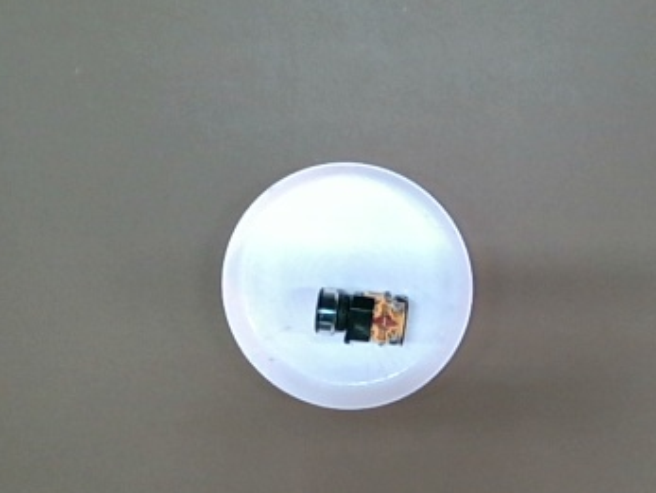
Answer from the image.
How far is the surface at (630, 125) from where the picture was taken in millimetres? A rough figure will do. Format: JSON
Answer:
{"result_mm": 514}
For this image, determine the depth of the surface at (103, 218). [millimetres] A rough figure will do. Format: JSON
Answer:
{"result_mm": 572}
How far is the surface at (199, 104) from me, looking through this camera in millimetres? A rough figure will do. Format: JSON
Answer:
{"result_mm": 551}
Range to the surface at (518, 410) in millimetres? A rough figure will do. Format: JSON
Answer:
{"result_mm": 552}
